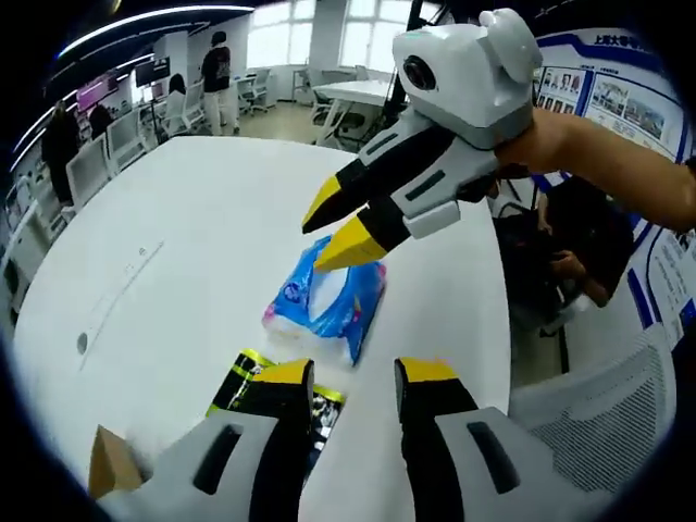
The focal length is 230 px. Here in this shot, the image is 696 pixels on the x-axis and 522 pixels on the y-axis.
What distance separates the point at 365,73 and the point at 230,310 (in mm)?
4152

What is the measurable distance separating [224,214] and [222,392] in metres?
0.289

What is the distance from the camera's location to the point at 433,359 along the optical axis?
233mm

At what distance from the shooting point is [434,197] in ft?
0.382

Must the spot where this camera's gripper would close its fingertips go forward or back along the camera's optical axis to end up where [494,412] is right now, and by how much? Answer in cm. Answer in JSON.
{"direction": "back", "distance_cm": 6.9}

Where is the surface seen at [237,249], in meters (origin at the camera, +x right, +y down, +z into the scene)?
(-0.171, -0.013, 0.302)

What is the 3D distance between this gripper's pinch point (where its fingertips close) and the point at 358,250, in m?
0.058

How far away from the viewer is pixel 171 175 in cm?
43.1

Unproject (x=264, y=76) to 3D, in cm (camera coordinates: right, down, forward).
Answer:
(-175.8, -350.7, 313.4)

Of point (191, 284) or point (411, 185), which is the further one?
point (191, 284)

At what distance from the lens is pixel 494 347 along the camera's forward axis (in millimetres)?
246

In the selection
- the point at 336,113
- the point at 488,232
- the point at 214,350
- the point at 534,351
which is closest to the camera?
the point at 214,350

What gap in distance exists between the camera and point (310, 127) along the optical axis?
2.864 meters

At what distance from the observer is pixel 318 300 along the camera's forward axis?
202mm

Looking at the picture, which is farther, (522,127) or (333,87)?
(333,87)

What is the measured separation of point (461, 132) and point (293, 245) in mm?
268

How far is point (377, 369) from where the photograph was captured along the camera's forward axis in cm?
22.1

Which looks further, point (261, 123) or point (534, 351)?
point (261, 123)

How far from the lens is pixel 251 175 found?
0.437 metres

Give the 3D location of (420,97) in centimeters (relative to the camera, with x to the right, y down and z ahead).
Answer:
(3.9, -9.7, 10.9)

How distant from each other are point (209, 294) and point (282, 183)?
26.6 centimetres

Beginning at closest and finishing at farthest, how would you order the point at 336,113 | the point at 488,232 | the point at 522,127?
the point at 522,127, the point at 488,232, the point at 336,113

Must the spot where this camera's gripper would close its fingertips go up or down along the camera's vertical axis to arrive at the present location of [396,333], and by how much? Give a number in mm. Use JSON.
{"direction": "down", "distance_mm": 36}

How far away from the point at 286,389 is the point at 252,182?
0.444 meters

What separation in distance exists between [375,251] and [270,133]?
3.237 m

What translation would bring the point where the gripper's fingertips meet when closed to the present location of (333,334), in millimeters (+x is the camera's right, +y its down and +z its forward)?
(-17, 16, 68)

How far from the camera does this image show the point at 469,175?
0.348ft
